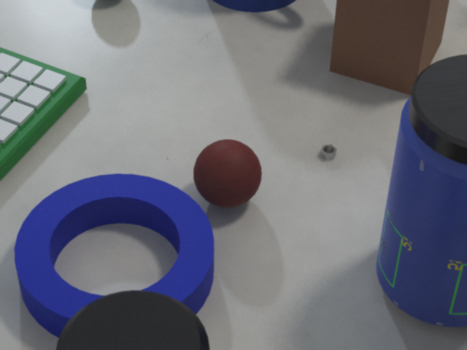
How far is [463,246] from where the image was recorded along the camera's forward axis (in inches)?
22.40

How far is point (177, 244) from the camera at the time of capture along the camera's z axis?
65.3cm

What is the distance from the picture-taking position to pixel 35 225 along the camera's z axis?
2.110 ft

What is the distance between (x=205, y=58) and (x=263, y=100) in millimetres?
62

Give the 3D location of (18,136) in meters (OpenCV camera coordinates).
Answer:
(-0.140, -0.025, 0.711)

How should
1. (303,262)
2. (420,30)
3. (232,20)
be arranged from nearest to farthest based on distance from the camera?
(303,262) < (420,30) < (232,20)

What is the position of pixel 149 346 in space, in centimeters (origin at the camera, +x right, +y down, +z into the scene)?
(-3.6, 7.3, 46.4)

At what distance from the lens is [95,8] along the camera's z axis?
2.732 feet

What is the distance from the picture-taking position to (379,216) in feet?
2.249

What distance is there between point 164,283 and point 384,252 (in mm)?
126

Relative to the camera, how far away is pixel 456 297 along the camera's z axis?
1.966ft

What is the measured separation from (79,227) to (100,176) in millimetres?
34

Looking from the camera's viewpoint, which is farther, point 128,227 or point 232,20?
point 232,20

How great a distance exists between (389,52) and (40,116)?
24.1 cm

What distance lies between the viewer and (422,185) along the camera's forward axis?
555 mm

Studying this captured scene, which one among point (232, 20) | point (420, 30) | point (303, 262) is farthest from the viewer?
point (232, 20)

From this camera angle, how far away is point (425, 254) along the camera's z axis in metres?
0.584

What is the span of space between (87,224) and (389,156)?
0.673 ft

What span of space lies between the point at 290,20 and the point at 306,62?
0.050 meters

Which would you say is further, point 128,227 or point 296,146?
point 296,146

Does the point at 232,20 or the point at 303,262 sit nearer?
the point at 303,262

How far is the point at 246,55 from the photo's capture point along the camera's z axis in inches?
31.32

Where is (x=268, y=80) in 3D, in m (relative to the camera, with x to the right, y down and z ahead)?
(0.025, -0.067, 0.776)
